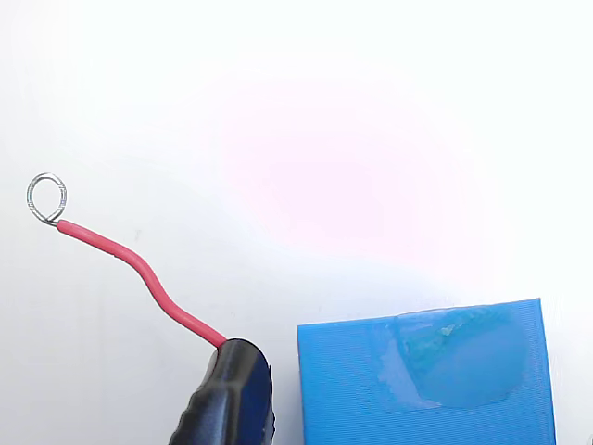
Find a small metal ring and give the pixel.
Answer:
(45, 200)

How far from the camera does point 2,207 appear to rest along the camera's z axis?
0.19 meters

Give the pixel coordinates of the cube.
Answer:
(426, 380)

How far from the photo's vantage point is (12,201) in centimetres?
19.1

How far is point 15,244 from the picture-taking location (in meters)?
0.18
